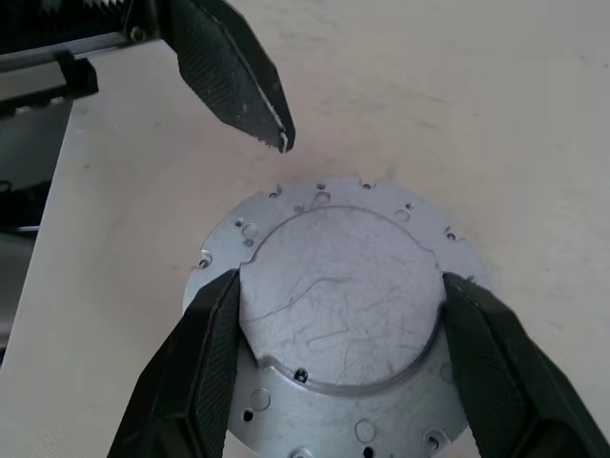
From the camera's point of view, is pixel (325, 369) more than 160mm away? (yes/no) No
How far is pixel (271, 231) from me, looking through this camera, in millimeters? 108mm
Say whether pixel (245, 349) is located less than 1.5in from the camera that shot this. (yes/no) No
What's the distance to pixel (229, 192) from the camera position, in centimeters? 16.7cm
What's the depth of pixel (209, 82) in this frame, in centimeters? 9.7cm
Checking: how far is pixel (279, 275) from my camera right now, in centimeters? 9.9cm
